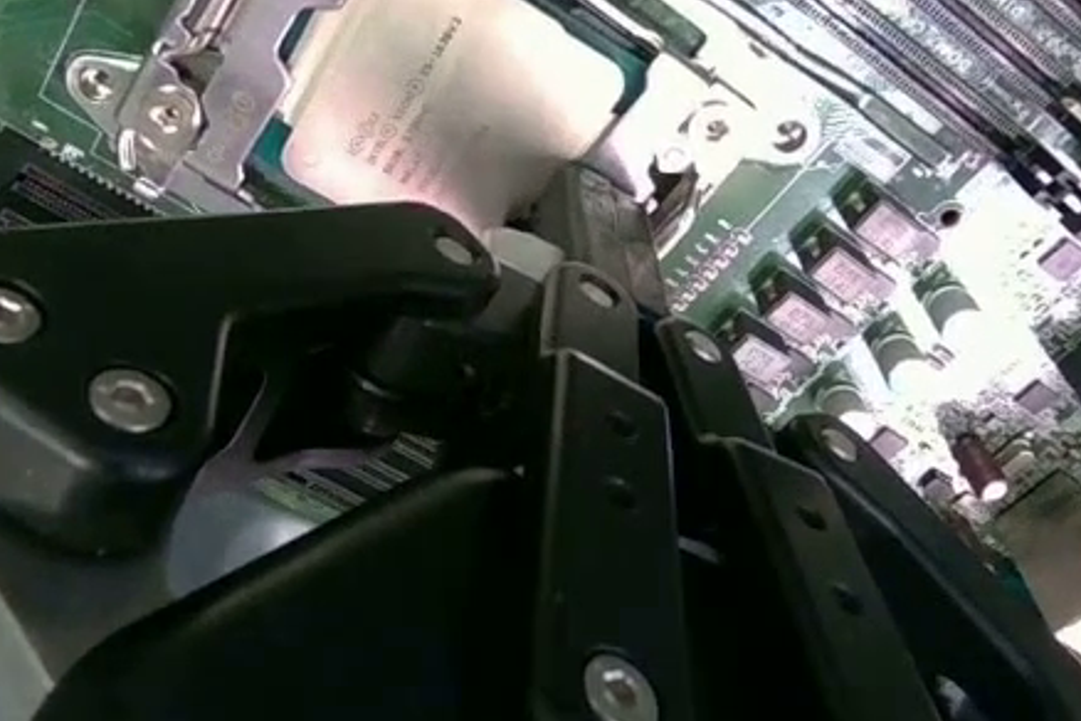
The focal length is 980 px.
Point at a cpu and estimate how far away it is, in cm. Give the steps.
Location: (443, 92)
Edge pixels: (301, 21), (547, 177)
Apparent span = √((547 - 301)² + (177 - 21)²) = 291 px
Physical span ≈ 4.3 cm
Depth = focal length × physical span / apparent span = 980 × 4.3 / 291 = 14.5 cm
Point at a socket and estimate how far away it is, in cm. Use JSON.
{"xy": [218, 20], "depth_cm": 14.2}
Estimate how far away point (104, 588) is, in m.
0.070
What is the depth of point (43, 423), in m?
0.068
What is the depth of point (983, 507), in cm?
19.3
